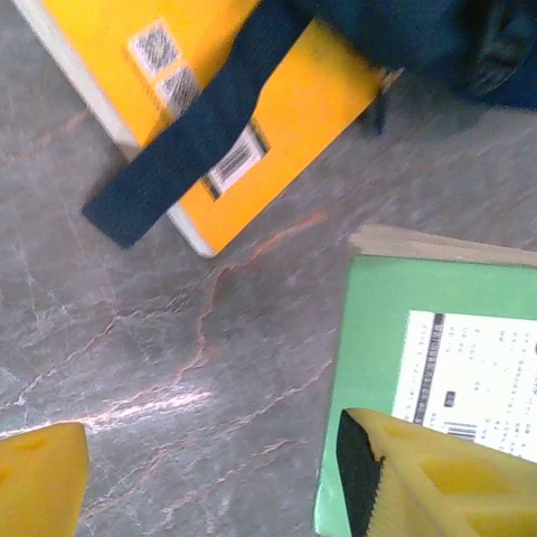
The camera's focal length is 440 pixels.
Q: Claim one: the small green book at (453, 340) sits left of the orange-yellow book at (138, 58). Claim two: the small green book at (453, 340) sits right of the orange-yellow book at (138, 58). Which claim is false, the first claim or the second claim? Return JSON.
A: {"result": "the first claim"}
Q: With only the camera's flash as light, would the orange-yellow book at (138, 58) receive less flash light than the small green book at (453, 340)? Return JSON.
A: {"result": "yes"}
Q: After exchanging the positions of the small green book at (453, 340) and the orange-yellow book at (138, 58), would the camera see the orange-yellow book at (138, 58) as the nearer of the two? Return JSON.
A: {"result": "yes"}
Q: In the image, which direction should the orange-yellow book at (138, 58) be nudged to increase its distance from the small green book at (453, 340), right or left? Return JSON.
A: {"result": "left"}
